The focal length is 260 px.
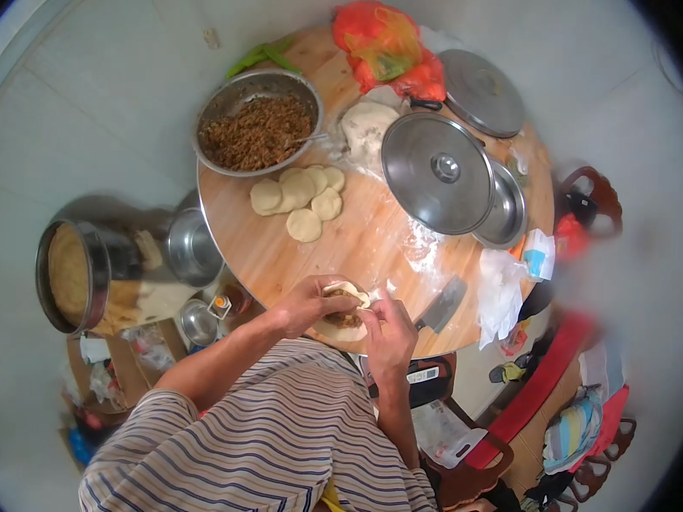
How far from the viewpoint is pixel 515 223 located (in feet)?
2.39

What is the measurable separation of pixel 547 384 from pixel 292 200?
1807 millimetres

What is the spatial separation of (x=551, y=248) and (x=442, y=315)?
456 mm

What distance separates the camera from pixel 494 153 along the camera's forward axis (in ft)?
2.62

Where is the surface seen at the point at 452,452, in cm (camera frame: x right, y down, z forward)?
(42.7, 71.1, 70.1)

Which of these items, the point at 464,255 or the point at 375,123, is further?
the point at 464,255

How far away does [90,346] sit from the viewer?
0.90 metres

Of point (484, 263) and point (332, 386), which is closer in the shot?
point (332, 386)

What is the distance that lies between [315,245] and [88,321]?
749mm

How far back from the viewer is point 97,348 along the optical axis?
2.997ft

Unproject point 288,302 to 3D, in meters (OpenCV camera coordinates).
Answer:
(-0.073, 0.064, 0.353)

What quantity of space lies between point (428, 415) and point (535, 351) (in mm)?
1224

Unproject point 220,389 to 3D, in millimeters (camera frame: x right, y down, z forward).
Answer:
(-186, 211, 343)

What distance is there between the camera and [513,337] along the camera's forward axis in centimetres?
117.4

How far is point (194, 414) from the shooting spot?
0.797ft

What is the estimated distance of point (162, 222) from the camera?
1.04 metres

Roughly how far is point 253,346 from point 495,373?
1753 millimetres

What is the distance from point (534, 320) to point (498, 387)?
1.695 feet

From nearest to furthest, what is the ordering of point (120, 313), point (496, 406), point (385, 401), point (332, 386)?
point (385, 401), point (332, 386), point (120, 313), point (496, 406)

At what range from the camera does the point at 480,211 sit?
684 millimetres

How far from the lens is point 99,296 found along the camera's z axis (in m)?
0.54

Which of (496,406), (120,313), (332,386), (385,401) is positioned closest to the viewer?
(385,401)
